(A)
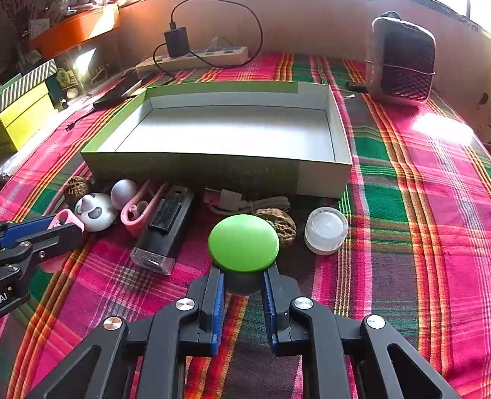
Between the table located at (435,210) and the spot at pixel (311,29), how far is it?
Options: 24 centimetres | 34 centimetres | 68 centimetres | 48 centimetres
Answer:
48 centimetres
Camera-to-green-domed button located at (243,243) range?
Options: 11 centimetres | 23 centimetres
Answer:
11 centimetres
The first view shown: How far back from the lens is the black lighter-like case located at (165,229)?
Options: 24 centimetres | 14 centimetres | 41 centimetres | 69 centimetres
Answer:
14 centimetres
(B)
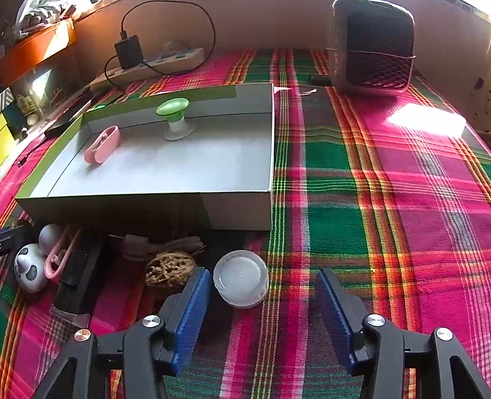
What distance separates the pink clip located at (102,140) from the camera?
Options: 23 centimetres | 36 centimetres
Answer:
23 centimetres
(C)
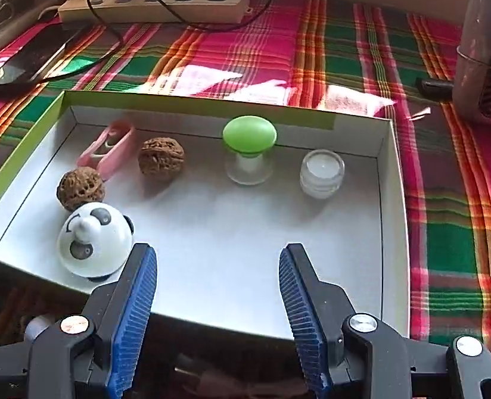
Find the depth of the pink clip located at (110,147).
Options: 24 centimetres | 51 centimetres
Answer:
24 centimetres
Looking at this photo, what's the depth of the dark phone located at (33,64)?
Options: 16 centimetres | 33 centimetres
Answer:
33 centimetres
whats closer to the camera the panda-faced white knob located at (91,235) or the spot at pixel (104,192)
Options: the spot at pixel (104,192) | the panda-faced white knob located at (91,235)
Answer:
the panda-faced white knob located at (91,235)
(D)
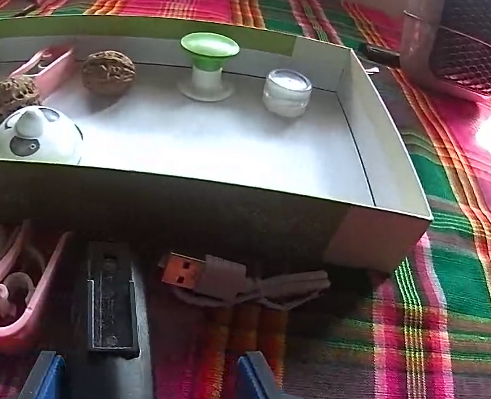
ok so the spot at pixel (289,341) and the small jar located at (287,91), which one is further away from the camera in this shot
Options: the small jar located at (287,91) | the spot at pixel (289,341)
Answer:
the small jar located at (287,91)
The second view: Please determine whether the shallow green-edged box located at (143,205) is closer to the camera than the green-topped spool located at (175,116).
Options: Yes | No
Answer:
Yes
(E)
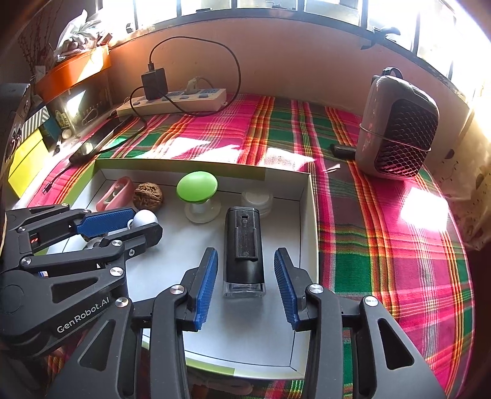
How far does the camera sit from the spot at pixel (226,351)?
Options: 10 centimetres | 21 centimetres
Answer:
10 centimetres
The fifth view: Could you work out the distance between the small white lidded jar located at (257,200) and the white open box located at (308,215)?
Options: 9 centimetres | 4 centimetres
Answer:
4 centimetres
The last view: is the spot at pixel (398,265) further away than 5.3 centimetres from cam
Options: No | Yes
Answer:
Yes
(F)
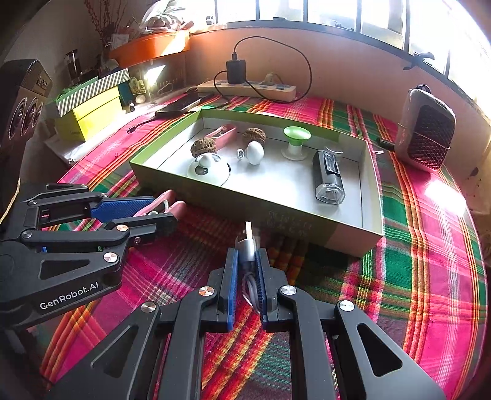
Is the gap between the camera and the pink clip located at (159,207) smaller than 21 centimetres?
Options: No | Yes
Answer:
Yes
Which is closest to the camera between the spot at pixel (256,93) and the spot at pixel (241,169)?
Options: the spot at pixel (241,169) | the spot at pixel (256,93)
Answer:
the spot at pixel (241,169)
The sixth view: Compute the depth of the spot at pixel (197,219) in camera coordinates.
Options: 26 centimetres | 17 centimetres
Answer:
17 centimetres
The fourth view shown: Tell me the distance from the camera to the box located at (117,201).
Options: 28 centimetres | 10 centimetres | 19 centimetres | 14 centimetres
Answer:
14 centimetres
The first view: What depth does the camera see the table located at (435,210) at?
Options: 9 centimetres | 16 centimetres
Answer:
16 centimetres
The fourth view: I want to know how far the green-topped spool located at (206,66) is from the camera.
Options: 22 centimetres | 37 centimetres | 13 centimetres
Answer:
22 centimetres
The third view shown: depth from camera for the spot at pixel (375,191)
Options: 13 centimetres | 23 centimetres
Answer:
23 centimetres
